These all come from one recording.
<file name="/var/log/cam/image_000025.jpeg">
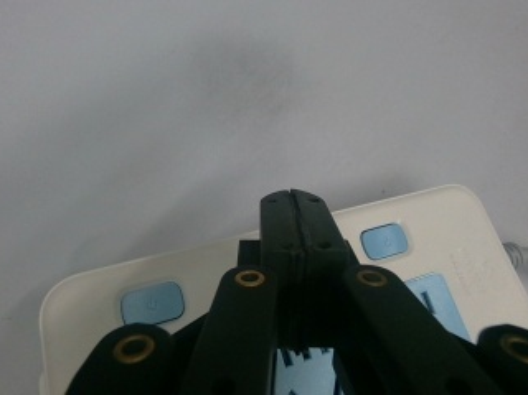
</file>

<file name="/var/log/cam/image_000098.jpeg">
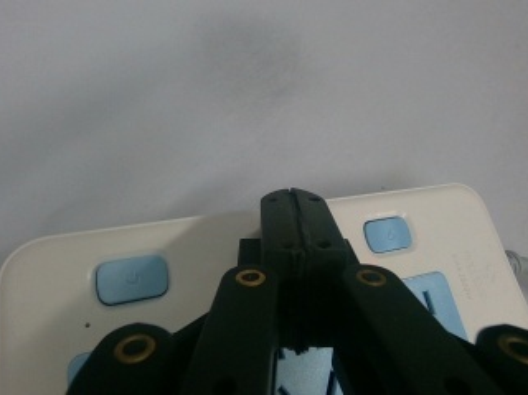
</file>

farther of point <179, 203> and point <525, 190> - point <525, 190>
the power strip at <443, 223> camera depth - 0.135 m
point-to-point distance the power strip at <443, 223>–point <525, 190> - 0.101 m
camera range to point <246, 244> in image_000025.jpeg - 0.091 m
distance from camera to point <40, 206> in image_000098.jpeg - 0.123 m
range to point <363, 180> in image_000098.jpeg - 0.168 m
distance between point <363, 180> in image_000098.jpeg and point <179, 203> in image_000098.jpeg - 0.086 m
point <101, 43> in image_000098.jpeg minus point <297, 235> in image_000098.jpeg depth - 0.066 m
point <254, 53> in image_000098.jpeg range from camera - 0.173 m
